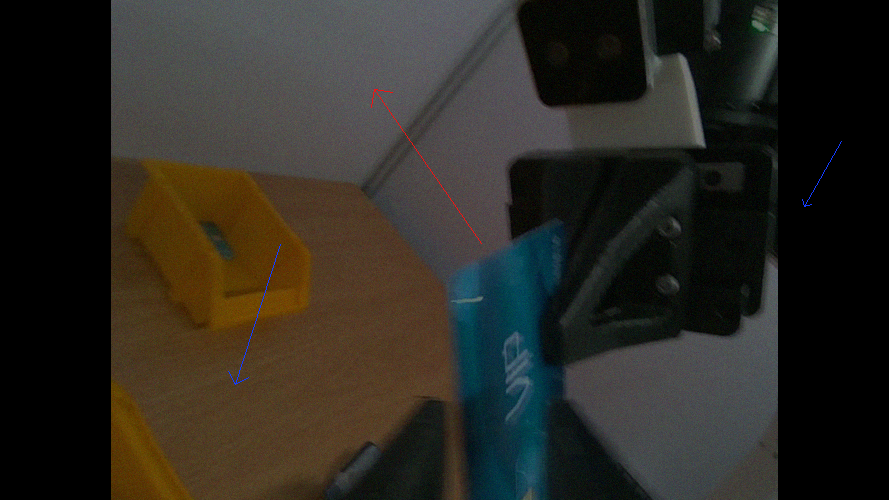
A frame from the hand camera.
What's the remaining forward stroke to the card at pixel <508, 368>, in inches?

0.4 in

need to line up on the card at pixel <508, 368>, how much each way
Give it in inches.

0.1 in to the right, then 0.2 in up

